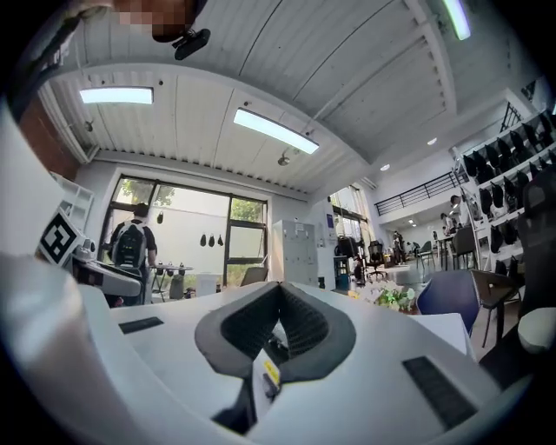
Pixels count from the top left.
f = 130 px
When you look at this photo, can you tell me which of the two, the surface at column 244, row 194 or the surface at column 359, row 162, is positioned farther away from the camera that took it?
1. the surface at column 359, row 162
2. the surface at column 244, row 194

2. the surface at column 244, row 194

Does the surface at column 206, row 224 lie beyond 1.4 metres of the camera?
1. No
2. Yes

2. Yes

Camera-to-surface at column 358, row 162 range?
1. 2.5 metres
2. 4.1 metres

1. 2.5 metres

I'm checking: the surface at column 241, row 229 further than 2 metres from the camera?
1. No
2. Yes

2. Yes

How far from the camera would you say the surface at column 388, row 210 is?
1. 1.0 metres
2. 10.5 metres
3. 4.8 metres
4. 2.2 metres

3. 4.8 metres

